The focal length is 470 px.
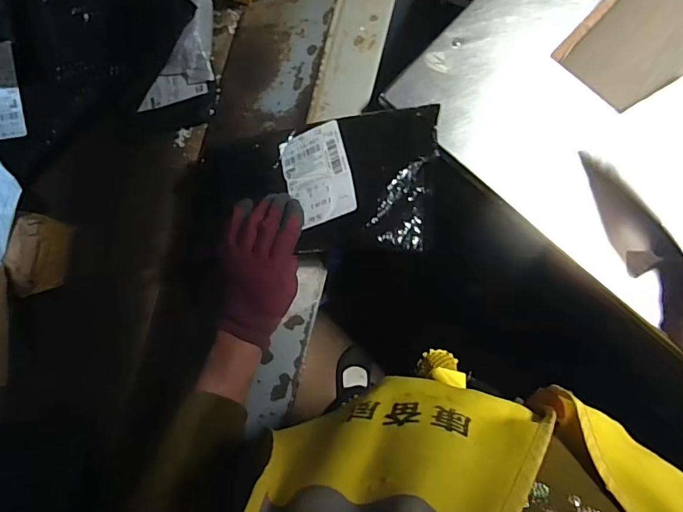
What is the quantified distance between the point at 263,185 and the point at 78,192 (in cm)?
30.3

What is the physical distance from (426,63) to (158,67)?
1.229ft

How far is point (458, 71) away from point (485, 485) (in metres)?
0.430

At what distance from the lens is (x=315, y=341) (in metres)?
1.360

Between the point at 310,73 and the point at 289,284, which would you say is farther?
the point at 310,73

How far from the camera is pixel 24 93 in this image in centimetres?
63.2

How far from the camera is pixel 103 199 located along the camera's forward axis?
0.657 metres

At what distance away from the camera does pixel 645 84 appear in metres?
0.556

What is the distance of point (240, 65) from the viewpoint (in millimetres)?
675

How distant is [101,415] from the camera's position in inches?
23.86

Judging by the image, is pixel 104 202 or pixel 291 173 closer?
pixel 291 173

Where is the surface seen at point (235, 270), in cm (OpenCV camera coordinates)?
(-11.1, 1.5, 48.6)

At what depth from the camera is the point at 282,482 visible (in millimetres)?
298

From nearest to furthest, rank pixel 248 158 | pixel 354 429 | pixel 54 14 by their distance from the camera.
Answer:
pixel 354 429
pixel 248 158
pixel 54 14

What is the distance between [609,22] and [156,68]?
58.5cm

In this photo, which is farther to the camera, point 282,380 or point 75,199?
point 75,199

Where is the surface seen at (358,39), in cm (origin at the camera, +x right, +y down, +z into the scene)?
(2.1, -27.1, 59.2)

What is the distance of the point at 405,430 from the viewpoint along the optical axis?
32.1cm

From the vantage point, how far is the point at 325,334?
1.350 metres

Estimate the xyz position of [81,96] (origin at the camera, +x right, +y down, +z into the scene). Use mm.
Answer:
(-363, -222, 646)

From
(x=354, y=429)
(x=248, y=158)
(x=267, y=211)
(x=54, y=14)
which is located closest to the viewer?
(x=354, y=429)

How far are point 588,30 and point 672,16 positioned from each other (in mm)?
98

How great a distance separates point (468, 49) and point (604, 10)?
0.182m
